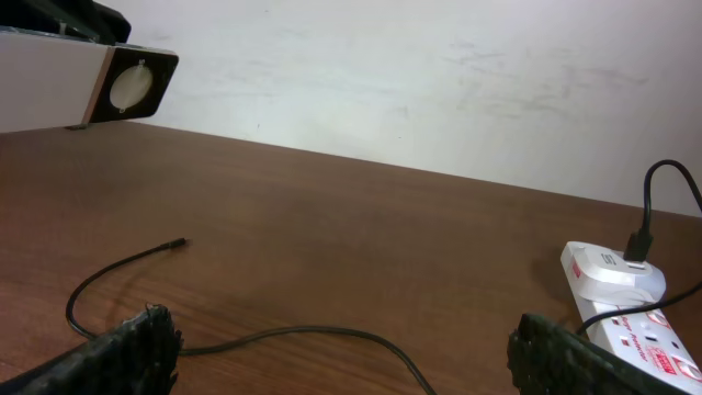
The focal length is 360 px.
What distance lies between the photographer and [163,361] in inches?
3.49

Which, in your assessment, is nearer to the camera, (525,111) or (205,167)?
(525,111)

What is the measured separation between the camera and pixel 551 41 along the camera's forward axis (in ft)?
1.601

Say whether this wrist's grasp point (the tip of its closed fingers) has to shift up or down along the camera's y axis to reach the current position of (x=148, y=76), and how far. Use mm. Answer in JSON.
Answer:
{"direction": "up", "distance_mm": 140}

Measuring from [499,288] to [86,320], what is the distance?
0.390 meters

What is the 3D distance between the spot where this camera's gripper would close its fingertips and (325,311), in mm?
246

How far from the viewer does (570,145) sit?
21.36 inches

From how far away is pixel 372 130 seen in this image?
2.027 feet

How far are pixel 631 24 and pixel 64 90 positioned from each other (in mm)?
620

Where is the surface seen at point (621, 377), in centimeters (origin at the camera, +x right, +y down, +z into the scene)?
(4.7, 3.1, 6.0)

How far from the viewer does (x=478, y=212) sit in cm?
51.3

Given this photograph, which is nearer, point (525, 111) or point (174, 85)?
point (525, 111)

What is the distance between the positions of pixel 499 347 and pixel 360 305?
12.7 cm

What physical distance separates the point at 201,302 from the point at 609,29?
23.29 inches

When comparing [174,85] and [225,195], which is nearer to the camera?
[225,195]

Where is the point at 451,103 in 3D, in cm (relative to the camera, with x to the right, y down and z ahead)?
(16.4, -14.6, 56.3)

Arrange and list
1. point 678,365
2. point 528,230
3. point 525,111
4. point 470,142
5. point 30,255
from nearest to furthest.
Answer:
point 678,365, point 30,255, point 528,230, point 525,111, point 470,142

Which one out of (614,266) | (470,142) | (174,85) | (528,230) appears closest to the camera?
(614,266)

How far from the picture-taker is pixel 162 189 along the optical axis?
1.674 feet

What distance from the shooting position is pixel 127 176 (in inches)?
21.14

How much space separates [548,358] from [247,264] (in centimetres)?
33.7

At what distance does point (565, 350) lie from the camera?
73 millimetres

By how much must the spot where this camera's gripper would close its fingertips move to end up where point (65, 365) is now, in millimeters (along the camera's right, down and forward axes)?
(-49, -5, -33)

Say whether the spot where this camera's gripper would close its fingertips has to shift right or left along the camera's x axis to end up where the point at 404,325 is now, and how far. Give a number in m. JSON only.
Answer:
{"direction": "right", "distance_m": 0.051}

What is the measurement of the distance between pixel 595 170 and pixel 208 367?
591 millimetres

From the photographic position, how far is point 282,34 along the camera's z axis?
0.585 m

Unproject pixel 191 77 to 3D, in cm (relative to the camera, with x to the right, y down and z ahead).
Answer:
(-29.4, -22.3, 66.6)
